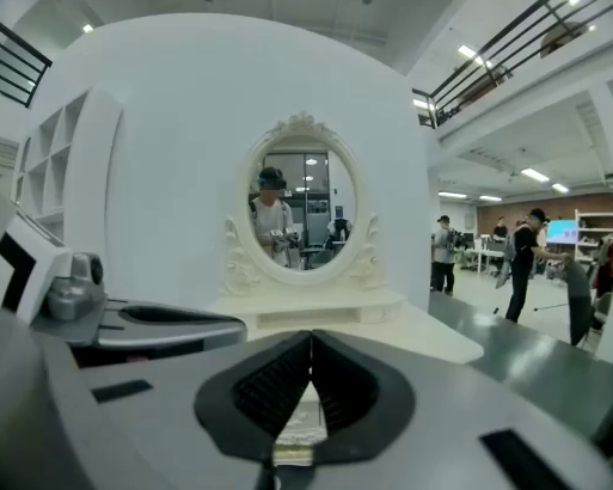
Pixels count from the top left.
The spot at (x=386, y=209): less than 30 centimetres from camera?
No
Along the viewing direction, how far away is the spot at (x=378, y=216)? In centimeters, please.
70.9
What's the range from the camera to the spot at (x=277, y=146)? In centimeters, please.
67.7
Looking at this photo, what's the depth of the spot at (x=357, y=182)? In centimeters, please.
69.3
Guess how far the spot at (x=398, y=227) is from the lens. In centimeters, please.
72.2
